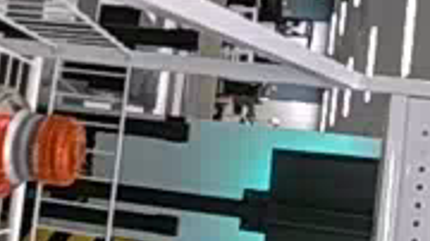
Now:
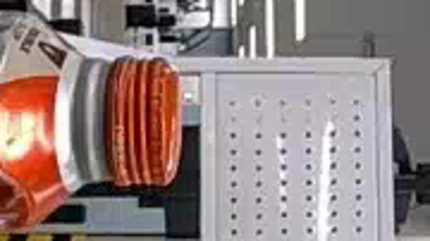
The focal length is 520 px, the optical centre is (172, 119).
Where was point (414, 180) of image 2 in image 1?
out of view
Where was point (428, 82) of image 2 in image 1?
out of view
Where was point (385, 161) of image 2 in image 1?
out of view
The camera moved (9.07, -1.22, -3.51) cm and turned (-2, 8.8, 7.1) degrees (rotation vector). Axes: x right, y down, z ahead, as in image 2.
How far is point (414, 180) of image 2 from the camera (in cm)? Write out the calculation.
Match in image 1: out of view, so can't triangulate
Depth by eye ≈ 139.9 cm
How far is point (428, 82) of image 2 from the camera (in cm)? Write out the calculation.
Match in image 1: out of view, so can't triangulate
Depth by eye ≈ 311.6 cm
